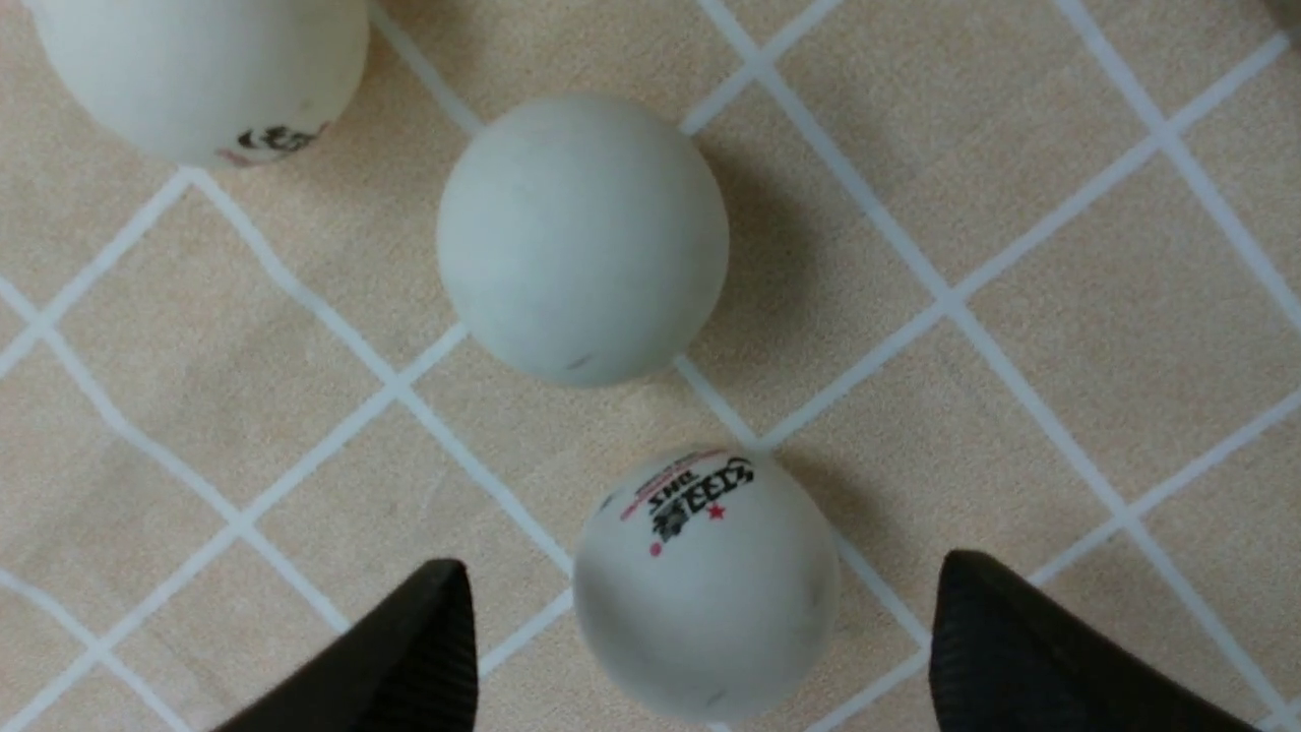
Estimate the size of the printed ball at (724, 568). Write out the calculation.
Actual span ≈ 3.8 cm
Opposite edges: (616, 683), (801, 487)
Span in the image = √((801 - 616)² + (683 - 487)²) = 270 px
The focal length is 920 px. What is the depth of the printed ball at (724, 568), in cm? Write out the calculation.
Distance = focal length · actual span / span in the image = 920 · 3.8 / 270 = 12.9 cm
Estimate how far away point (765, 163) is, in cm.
14.4
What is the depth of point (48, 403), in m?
0.159
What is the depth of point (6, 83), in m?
0.145
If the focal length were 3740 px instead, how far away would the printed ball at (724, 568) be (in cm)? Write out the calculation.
Distance = focal length · actual span / span in the image = 3740 · 3.8 / 270 = 52.6 cm
